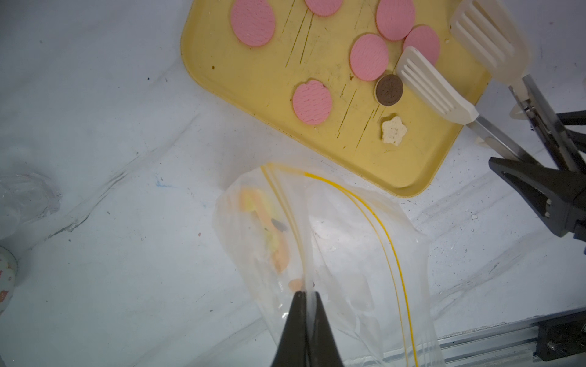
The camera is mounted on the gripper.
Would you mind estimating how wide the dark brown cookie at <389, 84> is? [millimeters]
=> 32 mm wide.
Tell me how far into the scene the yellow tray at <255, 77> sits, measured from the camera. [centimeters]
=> About 21.1 cm from the camera.
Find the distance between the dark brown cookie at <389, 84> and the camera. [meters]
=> Maybe 0.224 m.
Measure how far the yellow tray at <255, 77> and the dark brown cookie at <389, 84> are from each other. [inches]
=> Best guess: 5.7 in.
